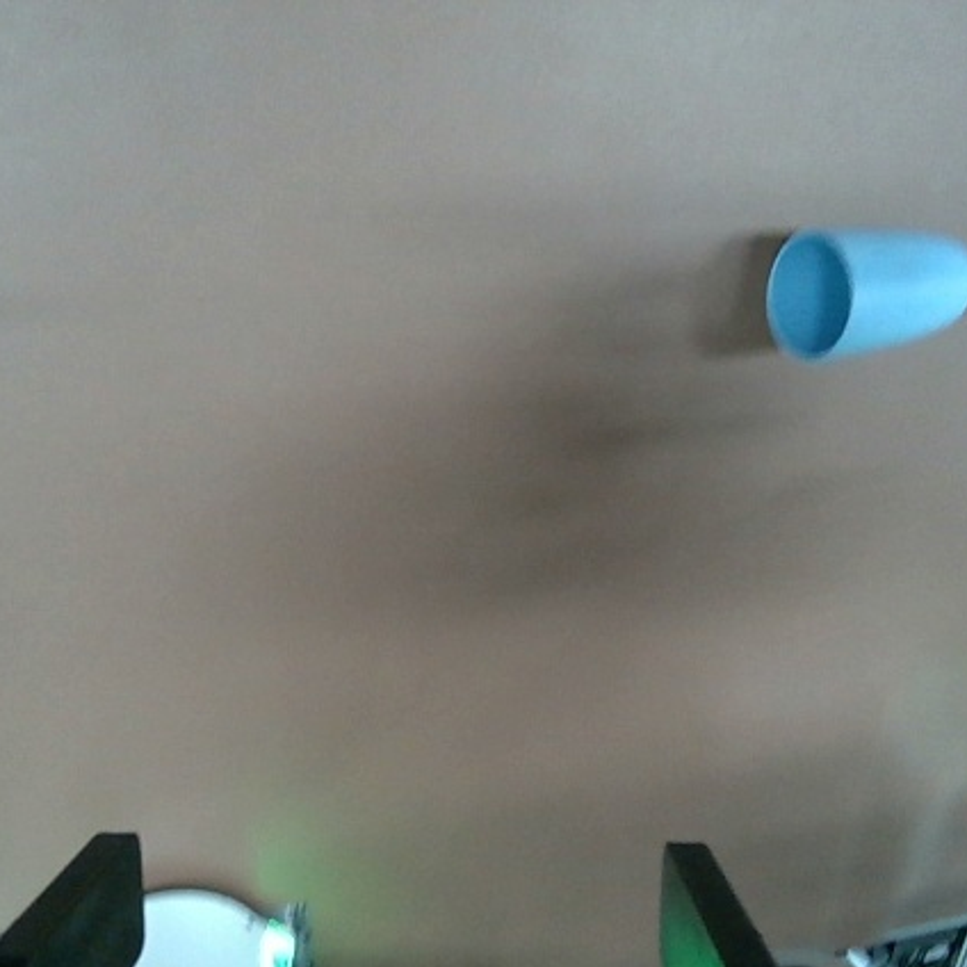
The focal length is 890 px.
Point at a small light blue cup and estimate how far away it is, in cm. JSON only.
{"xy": [849, 290], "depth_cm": 53.2}
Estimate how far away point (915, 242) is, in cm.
54.0
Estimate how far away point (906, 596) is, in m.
0.722
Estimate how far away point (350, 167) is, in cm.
48.1
